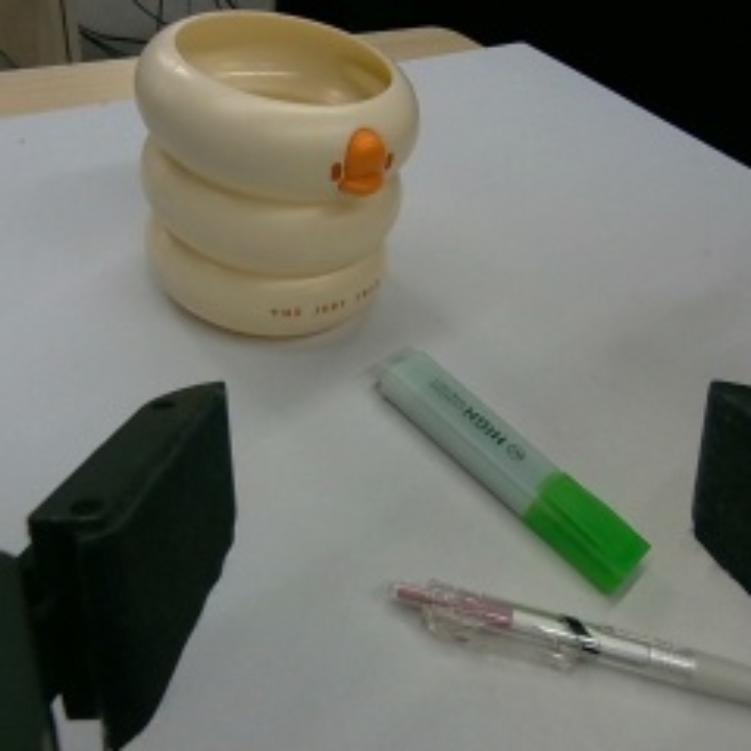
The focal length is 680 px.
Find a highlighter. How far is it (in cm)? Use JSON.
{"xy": [511, 464], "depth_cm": 24.7}
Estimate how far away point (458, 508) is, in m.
0.24
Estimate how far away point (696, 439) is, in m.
0.30
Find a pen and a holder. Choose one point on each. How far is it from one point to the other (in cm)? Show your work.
Pen: at (618, 646), depth ~ 21.2 cm
Holder: at (276, 173), depth ~ 22.2 cm
Offset in the image plane ~ 18.6 cm
Depth offset = 22.2 - 21.2 = 1.0 cm
Total distance = sqrt(offset in the image plane**2 + depth offset**2) = sqrt(18.6**2 + 1.0**2) = 18.6 cm
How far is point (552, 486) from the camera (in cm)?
24.2
